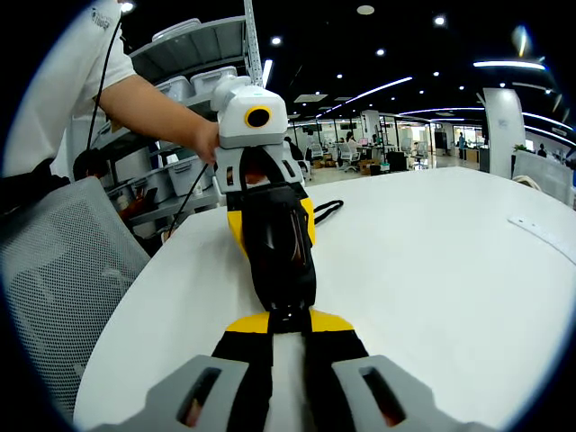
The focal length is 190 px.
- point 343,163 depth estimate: 5.009 m
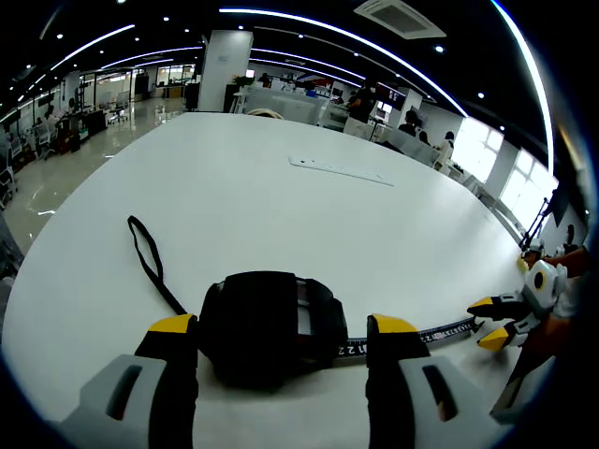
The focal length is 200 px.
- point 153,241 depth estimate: 0.170 m
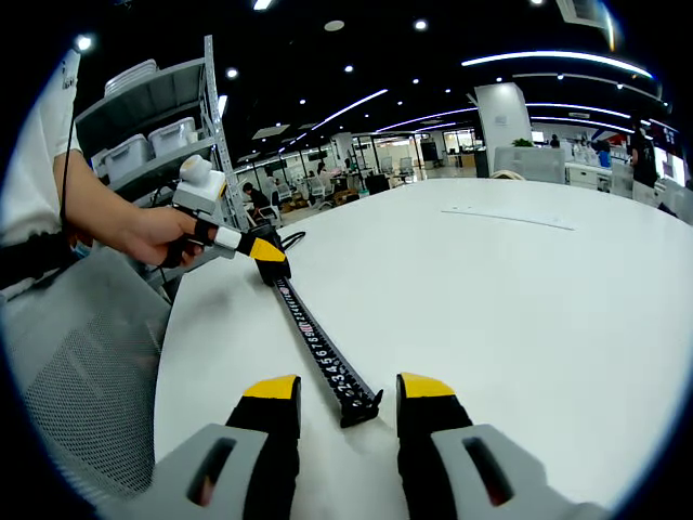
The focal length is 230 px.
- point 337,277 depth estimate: 0.296 m
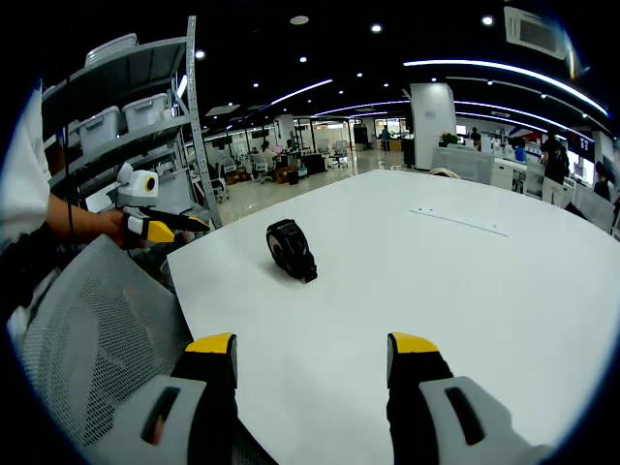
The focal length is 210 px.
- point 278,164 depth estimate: 4.993 m
